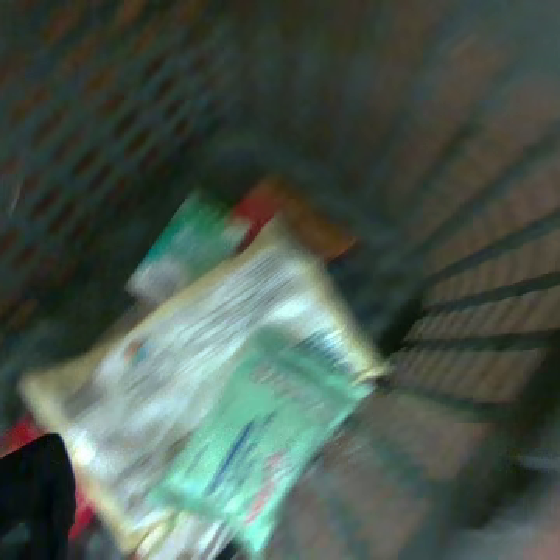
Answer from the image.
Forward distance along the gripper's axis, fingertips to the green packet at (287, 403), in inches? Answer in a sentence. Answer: Along the tool axis, the green packet at (287, 403) sits beyond the tool tip by 7.6 in.
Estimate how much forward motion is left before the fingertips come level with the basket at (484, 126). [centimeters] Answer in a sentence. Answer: The remaining forward travel before the fingers are even with the basket at (484, 126) is 18.8 cm.
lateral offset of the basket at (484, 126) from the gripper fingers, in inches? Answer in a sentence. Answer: The side offset from the fingertips to the basket at (484, 126) works out to 3.1 in right.
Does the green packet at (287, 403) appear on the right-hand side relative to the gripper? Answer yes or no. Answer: no
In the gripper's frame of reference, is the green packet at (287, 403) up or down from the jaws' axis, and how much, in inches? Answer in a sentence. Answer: In gripper coordinates, the vertical correction needed to align with the green packet at (287, 403) is 5.8 in down.
